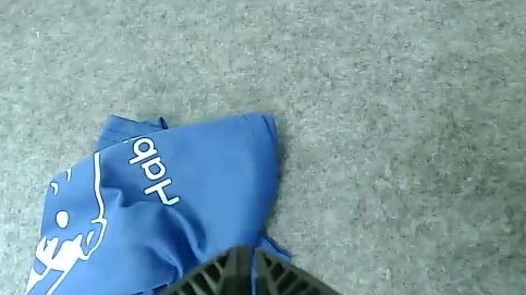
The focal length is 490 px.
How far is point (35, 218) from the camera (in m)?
0.380
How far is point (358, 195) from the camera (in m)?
0.329
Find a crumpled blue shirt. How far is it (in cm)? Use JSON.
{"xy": [156, 205], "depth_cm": 31.5}
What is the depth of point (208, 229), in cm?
31.5
